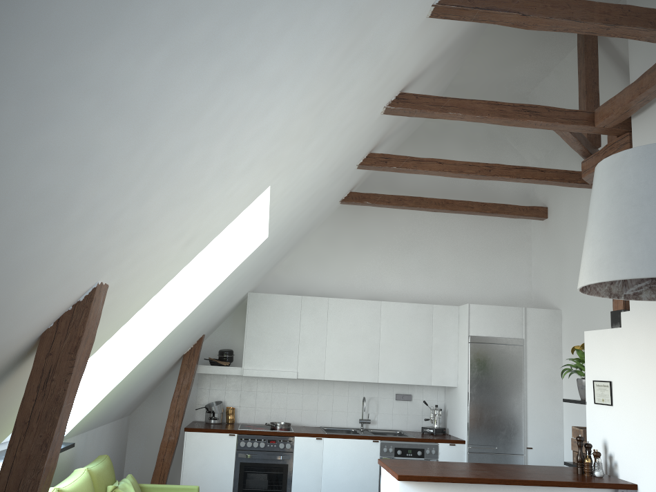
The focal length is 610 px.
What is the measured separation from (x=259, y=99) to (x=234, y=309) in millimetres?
5084

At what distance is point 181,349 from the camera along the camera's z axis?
5.96 metres

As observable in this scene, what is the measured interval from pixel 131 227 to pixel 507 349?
5.32 meters

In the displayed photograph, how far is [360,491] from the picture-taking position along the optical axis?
623 cm

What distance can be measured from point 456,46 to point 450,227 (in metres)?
2.98

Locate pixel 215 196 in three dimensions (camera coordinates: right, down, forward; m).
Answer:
(-0.50, -0.22, 2.75)

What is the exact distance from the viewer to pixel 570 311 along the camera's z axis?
21.8 ft

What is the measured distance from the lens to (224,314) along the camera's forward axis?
21.7ft

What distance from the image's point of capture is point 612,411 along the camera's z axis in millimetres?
4567

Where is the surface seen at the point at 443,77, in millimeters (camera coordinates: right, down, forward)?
(1122, -1638, 5959)

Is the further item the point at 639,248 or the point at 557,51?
the point at 557,51

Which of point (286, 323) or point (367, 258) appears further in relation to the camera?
point (367, 258)

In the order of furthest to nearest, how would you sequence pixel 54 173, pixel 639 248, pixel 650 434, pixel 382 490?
pixel 382 490 → pixel 650 434 → pixel 639 248 → pixel 54 173

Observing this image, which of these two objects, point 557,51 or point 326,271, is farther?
point 326,271

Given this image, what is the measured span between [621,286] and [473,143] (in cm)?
546

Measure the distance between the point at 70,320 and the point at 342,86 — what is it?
1.68m

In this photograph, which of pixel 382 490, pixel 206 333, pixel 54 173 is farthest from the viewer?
pixel 206 333

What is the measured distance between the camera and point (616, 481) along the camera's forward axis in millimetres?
4288

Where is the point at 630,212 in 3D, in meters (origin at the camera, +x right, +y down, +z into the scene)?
(1.10, -0.12, 2.23)

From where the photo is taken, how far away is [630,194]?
7.38 ft

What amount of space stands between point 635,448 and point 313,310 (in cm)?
351

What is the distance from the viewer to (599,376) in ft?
15.7

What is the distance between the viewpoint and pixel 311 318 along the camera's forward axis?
22.3ft
